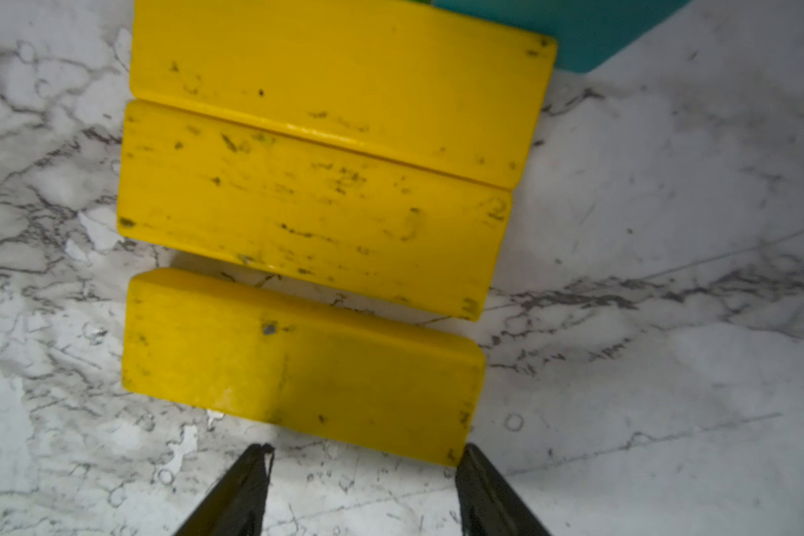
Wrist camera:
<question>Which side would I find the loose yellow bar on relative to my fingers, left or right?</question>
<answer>Left, as far as I can tell.</answer>
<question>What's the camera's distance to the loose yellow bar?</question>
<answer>I'd say 8.5 cm.</answer>
